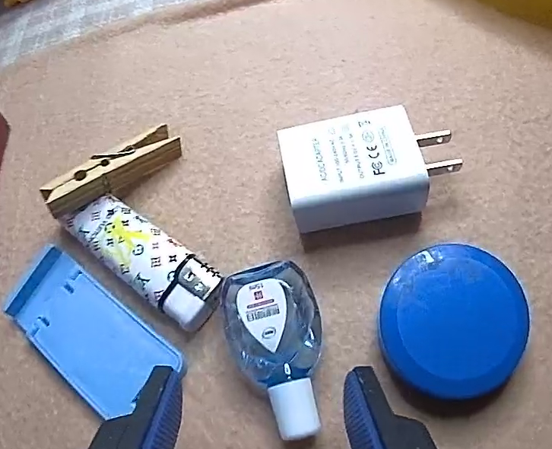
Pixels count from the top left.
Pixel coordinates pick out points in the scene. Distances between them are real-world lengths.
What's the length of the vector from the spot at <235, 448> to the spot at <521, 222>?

Approximately 130 mm.

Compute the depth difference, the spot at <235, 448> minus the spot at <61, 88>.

Approximately -89 mm.

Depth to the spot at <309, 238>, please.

Approximately 169 mm.

